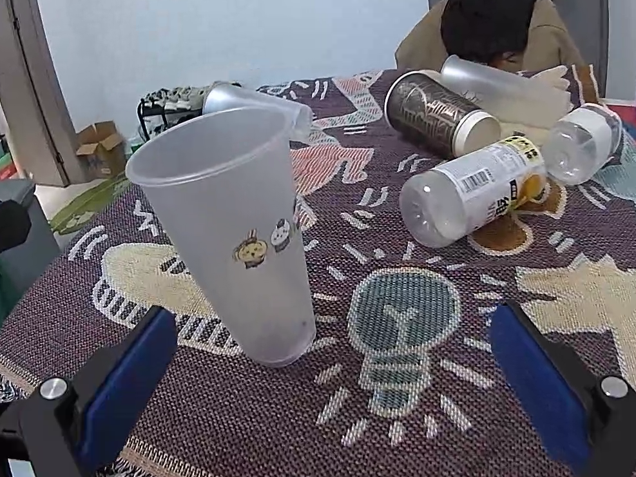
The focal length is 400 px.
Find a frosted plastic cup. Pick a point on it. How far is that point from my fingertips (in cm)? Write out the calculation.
Where the fingertips would meet: pixel (335, 301), depth ≈ 12.9 cm
Frosted plastic cup: pixel (215, 178), depth ≈ 16.2 cm
Forward = object depth − fingertip depth = 16.2 − 12.9 = 3.3 cm
Right of the fingertips ≈ -5.0 cm
Down from the fingertips ≈ -4.2 cm
Total distance = √(forward² + right² + down²) = √(3.3² + (-5.0)² + (-4.2)²) = 7.3 cm
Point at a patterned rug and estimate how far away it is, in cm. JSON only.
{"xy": [387, 458], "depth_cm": 17.8}
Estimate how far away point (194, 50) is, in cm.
208.5
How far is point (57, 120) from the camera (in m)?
2.39
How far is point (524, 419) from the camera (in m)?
0.18
